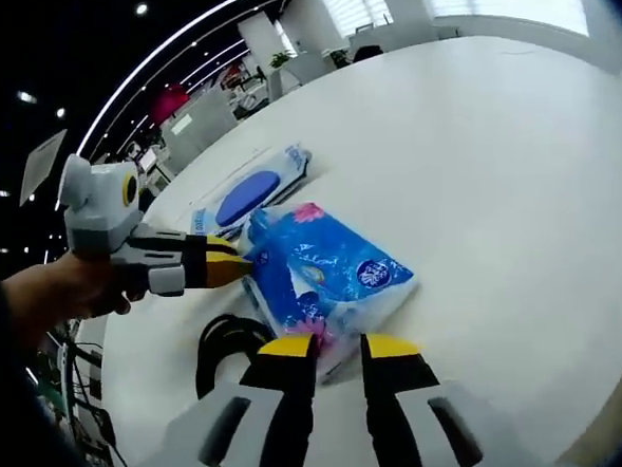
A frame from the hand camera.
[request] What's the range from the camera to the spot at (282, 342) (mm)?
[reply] Approximately 95 millimeters.
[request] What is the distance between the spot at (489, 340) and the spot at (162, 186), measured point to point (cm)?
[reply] About 411.6 centimeters, straight-line.
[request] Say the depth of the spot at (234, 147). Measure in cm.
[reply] Close to 61.6 centimeters.
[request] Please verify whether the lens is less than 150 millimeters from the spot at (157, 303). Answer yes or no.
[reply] no
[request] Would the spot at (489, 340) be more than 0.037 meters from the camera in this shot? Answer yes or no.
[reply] yes
